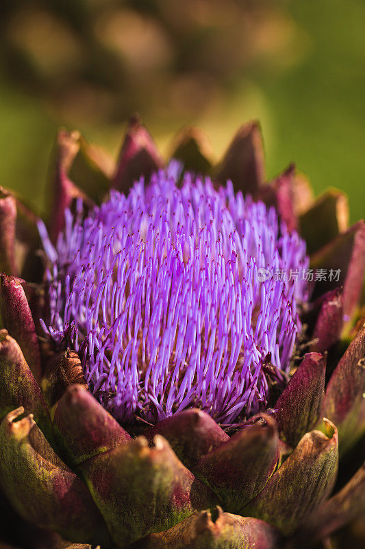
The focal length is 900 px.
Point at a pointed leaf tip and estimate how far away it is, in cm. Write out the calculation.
Position in the image: (142, 488)
Edges: (83, 477), (215, 501)
Apparent size = √((215 − 83)² + (501 − 477)²) = 134 px
Physical size ≈ 3.2 cm
Depth = focal length × physical size ÷ apparent size = 900 × 3.2 ÷ 134 = 21.5 cm
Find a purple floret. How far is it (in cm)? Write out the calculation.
Position in the image: (177, 298)
Edges: (50, 269), (298, 326)
Apparent size = √((298 − 50)² + (326 − 269)²) = 254 px
Physical size ≈ 6.7 cm
Depth = focal length × physical size ÷ apparent size = 900 × 6.7 ÷ 254 = 23.7 cm
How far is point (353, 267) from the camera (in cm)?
26.4
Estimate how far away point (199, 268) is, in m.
0.24
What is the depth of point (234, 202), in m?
0.27
